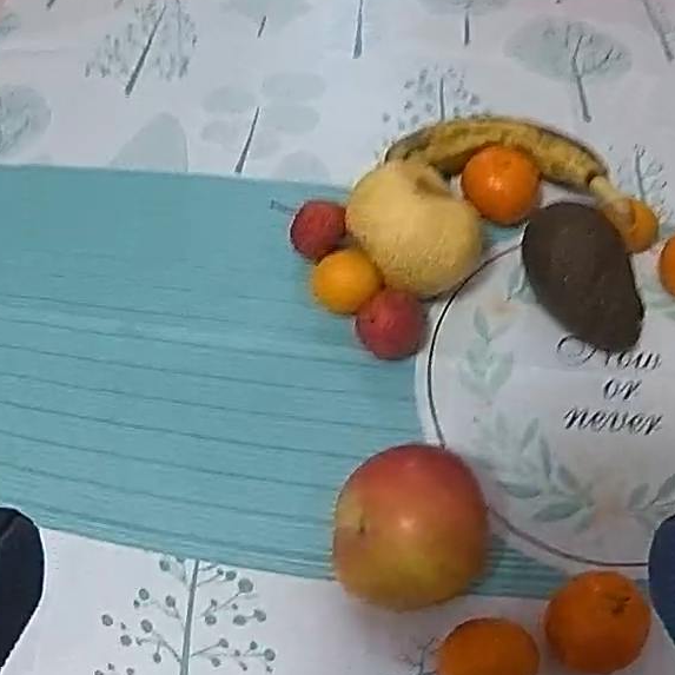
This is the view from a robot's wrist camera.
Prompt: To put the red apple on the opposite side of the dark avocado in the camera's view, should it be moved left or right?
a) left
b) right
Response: b

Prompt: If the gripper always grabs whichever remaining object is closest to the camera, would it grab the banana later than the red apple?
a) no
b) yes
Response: b

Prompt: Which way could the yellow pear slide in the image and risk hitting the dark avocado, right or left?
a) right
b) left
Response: a

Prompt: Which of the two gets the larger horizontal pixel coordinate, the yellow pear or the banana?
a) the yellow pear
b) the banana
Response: b

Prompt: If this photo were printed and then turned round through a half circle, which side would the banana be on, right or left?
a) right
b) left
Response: b

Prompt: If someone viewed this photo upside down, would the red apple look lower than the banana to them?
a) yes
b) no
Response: b

